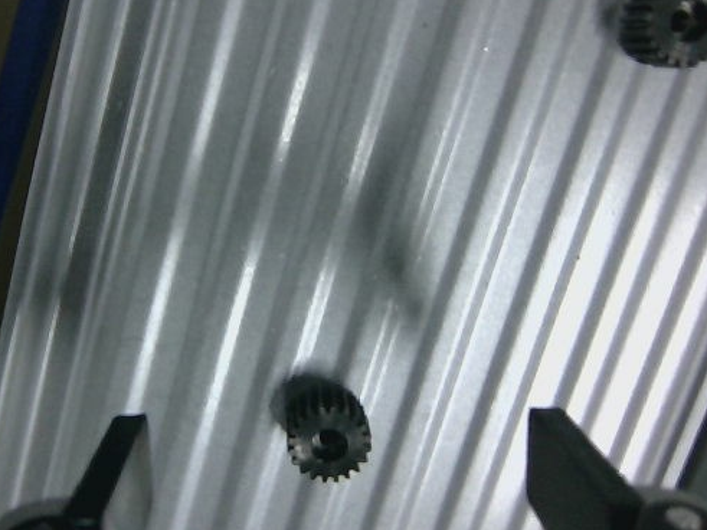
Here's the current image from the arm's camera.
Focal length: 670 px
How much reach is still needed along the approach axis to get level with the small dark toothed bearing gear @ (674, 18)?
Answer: 0.008 meters
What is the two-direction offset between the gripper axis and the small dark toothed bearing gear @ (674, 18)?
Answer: Right by 0.080 meters; up by 0.098 meters
